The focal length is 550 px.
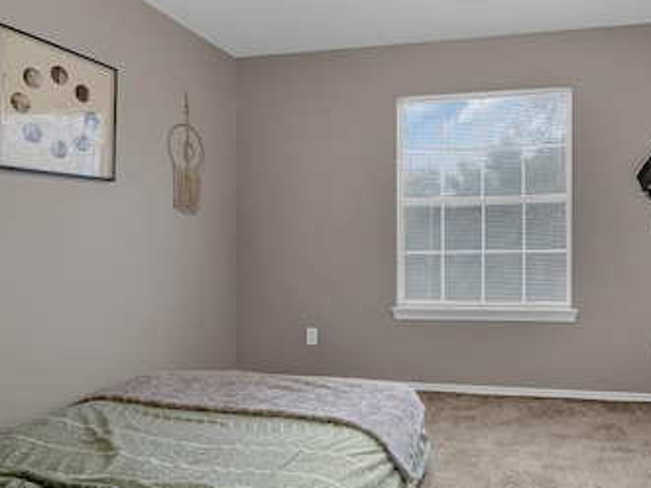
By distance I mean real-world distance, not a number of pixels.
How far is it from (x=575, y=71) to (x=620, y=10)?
0.46 metres

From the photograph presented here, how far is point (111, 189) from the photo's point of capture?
126 inches

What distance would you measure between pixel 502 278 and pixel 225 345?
2053 mm

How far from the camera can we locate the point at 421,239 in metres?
3.85

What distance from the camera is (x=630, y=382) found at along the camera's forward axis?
10.9ft

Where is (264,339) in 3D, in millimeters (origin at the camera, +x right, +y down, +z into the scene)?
(-412, 702, 4268)

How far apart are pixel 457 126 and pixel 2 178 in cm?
259

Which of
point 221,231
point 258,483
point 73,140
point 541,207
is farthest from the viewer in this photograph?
point 221,231

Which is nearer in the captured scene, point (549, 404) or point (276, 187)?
point (549, 404)

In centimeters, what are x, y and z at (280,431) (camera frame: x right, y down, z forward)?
(-15, 68, 210)

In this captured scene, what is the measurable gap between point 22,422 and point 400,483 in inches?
66.8

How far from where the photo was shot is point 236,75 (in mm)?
4341

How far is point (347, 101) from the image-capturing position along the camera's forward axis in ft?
13.2

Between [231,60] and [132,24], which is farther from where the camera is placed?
[231,60]

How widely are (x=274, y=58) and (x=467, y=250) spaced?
2.04m

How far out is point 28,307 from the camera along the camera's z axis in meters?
2.74

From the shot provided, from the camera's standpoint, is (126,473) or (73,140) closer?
(126,473)

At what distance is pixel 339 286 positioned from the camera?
4.05m

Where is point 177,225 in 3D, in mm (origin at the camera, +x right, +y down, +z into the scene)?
(-894, -126, 3729)

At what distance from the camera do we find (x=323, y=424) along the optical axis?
2.16 meters

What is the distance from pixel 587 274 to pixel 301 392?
2.05 metres

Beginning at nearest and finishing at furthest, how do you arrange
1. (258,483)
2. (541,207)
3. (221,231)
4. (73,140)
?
(258,483) → (73,140) → (541,207) → (221,231)

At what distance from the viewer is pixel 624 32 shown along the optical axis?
3.27 meters
